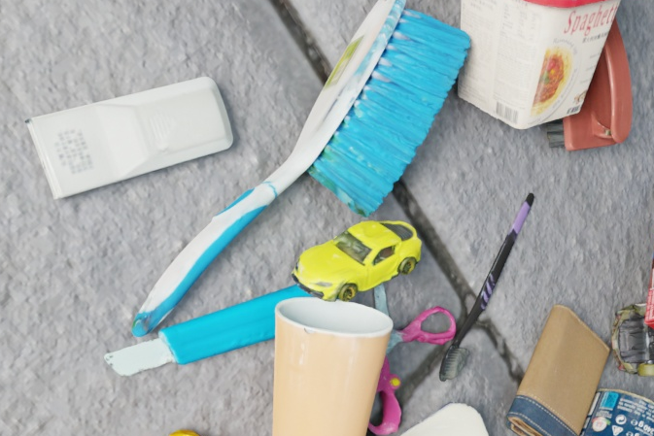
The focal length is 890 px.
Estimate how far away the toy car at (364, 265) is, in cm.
63.2
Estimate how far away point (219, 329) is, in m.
0.592
